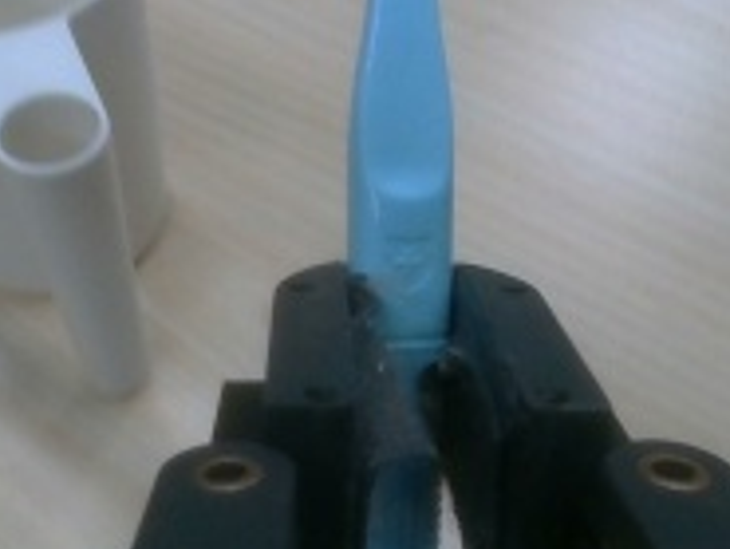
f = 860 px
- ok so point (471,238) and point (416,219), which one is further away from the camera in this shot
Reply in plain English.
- Given point (471,238) and point (416,219), the farther one from the lens is point (471,238).
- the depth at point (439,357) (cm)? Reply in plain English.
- The scene depth at point (439,357) is 9.7cm.
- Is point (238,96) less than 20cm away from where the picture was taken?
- No
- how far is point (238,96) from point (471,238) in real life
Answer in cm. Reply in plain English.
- Straight-line distance, point (471,238) to point (238,96): 10.1cm.
